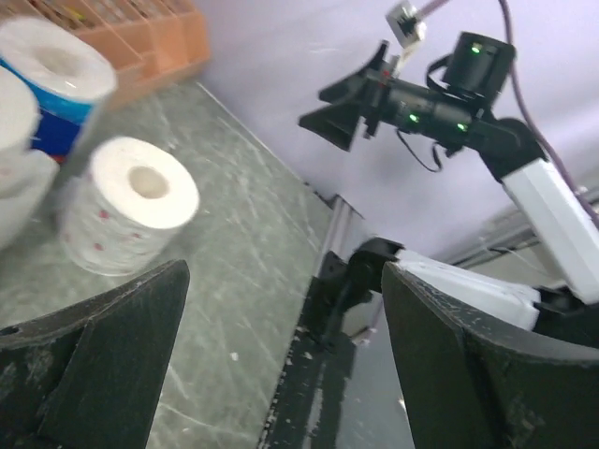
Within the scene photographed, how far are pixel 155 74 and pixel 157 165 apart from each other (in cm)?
28.6

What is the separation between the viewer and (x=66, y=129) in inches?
15.30

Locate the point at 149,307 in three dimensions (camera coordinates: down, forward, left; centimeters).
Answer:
(2.5, 11.4, 4.7)

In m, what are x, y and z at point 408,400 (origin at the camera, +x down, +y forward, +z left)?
(0.059, 0.123, -0.037)

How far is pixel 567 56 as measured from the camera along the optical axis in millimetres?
590

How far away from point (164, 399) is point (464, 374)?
0.373m

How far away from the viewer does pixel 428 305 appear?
113 millimetres

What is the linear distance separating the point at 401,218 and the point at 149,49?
0.613 m

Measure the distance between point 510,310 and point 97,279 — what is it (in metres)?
0.498

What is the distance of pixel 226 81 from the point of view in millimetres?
754

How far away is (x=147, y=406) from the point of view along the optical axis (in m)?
0.114

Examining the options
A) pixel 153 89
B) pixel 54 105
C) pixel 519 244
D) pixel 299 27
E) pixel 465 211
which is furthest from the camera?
pixel 465 211

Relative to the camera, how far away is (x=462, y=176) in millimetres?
766

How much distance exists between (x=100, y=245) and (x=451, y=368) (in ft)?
1.181

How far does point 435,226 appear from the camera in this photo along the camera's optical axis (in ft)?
2.790

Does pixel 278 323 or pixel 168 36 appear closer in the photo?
pixel 278 323

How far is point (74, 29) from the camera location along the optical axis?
48.6cm

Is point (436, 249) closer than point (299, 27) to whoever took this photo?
No

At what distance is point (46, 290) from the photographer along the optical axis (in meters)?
0.360

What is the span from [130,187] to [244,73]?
0.475 meters

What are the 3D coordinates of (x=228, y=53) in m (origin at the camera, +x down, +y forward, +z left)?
(-0.342, 0.720, 0.138)

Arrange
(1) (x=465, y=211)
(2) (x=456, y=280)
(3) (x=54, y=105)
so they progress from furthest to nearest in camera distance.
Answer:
1. (1) (x=465, y=211)
2. (2) (x=456, y=280)
3. (3) (x=54, y=105)

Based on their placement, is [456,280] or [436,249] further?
[436,249]
